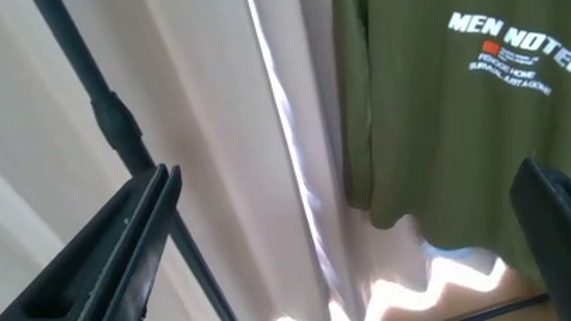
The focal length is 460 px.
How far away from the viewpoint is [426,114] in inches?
23.68

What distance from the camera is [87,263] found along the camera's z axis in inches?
4.53

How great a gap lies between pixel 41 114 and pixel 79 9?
7.07 inches

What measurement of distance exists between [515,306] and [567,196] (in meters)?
1.057

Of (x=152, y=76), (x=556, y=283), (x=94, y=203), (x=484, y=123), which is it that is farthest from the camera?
(x=94, y=203)

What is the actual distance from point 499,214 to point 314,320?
598 mm

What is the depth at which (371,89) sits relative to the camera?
0.638 metres

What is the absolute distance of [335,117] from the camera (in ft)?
2.282

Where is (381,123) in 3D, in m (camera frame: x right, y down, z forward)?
(0.136, -0.053, 0.659)

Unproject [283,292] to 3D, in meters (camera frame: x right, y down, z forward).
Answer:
(-0.007, 0.298, 1.034)

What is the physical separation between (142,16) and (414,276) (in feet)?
2.598

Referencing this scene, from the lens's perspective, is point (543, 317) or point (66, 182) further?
point (543, 317)

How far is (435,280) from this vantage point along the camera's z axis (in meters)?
1.100

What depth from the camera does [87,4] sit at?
546 millimetres

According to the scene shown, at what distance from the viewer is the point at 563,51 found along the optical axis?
427 millimetres

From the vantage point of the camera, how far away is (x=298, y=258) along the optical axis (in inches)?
35.97

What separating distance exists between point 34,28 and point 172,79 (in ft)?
0.559

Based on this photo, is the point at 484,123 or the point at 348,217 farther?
the point at 348,217

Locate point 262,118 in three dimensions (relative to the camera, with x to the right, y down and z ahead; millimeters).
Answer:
(-34, -59, 673)

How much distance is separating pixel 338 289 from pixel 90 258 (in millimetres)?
920

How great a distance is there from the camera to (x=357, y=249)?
929 millimetres

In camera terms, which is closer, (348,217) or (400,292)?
(348,217)

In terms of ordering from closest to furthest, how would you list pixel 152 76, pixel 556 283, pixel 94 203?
pixel 556 283, pixel 152 76, pixel 94 203
